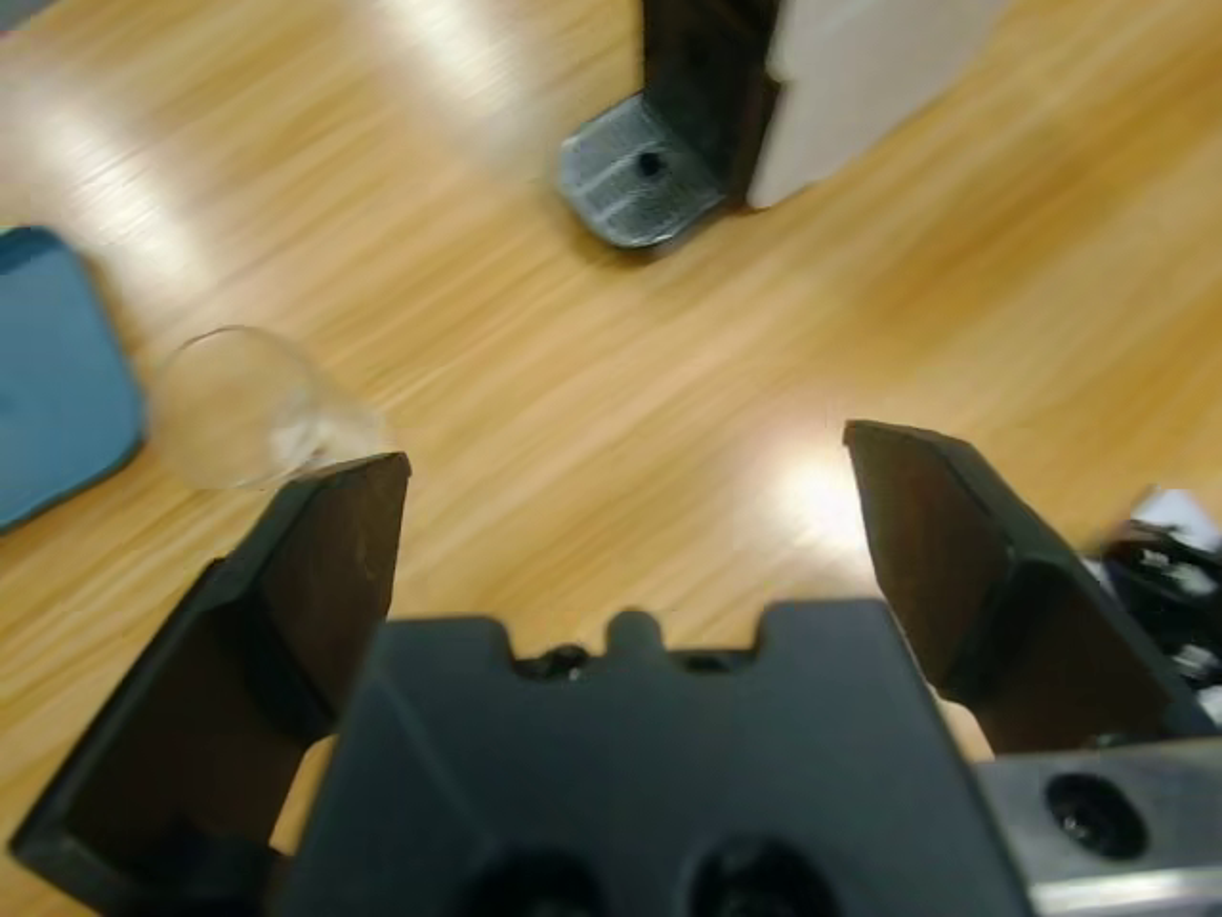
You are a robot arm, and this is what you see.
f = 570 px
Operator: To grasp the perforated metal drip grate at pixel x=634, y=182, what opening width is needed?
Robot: About 0.074 meters
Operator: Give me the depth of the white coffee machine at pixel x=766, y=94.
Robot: About 0.257 meters
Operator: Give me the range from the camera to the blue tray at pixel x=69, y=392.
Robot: About 0.321 meters
